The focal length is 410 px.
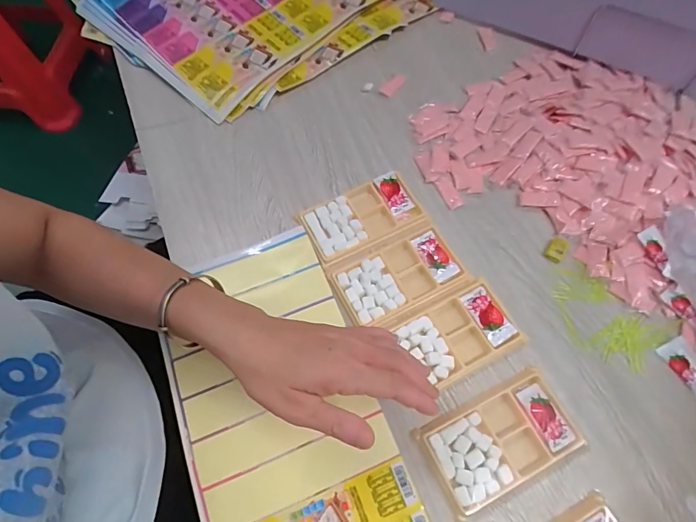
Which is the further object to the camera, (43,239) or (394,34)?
(394,34)

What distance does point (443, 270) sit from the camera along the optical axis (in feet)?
1.416

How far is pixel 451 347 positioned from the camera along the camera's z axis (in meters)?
0.401

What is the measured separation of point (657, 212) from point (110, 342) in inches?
23.40

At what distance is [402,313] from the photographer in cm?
41.5

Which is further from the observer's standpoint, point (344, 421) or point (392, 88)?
point (392, 88)

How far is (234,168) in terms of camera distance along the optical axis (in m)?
0.510

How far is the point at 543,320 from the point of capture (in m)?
0.426

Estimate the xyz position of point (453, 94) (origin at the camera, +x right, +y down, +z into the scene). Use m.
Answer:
(0.153, -0.242, 0.600)

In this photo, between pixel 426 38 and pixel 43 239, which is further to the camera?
pixel 426 38

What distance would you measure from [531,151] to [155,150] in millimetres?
466

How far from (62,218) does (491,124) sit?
0.485 metres

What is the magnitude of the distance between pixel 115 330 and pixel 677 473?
54.5 centimetres

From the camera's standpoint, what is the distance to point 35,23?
139.6cm

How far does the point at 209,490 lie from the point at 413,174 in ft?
1.264

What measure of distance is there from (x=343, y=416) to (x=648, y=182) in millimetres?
445

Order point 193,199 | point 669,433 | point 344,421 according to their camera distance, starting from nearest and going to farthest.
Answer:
1. point 344,421
2. point 669,433
3. point 193,199

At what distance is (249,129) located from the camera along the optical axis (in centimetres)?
53.1

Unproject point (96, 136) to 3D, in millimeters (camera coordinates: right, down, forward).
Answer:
(-904, -446, 1478)

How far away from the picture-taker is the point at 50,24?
1.413 m

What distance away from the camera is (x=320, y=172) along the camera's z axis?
0.504m

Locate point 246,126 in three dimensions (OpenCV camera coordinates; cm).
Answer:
(-13.1, -17.4, 53.3)

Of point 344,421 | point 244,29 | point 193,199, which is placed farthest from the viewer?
point 244,29
